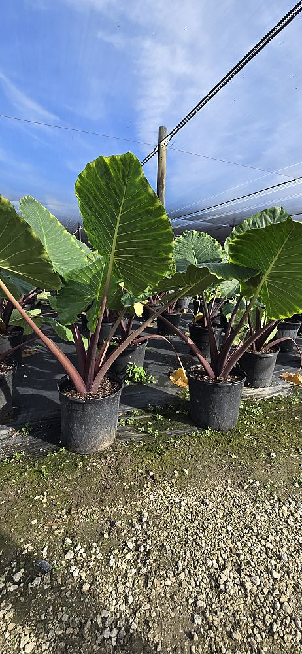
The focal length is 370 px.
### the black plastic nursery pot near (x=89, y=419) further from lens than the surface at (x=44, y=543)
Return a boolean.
true

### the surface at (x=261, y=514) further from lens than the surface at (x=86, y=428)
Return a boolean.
false

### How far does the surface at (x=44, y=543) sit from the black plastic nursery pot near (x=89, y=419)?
Approximately 1.5 feet.

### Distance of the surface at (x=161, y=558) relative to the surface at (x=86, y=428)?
My estimate is 1.8 feet.

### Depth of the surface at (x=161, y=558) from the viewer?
The camera is 3.5 feet from the surface at (x=161, y=558).

